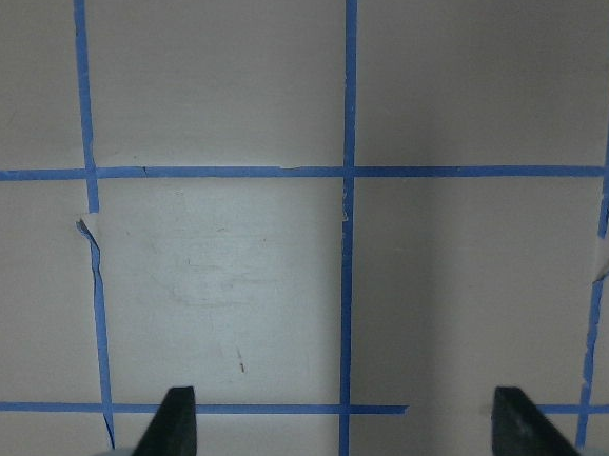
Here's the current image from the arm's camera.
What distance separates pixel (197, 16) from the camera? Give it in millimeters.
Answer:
About 430 millimeters
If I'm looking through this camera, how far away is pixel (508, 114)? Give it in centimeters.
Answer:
About 44.3 centimeters
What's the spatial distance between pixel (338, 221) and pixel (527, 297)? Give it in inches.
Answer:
About 7.8 inches
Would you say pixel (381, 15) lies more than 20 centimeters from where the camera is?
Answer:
Yes
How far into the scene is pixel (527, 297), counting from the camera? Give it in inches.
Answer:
About 18.7 inches
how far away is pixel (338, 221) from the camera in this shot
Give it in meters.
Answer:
About 0.463 meters
